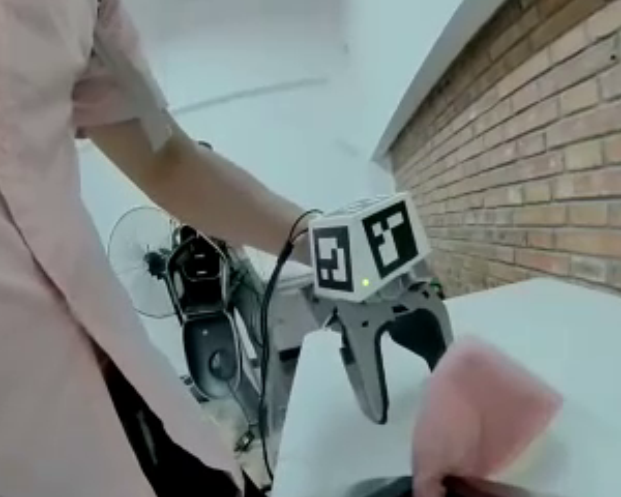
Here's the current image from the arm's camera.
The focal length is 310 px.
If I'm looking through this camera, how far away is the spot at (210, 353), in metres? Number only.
1.505

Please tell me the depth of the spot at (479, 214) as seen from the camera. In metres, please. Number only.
0.970

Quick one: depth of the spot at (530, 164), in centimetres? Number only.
63.4

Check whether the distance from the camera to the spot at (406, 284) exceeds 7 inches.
yes

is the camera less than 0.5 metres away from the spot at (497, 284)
no

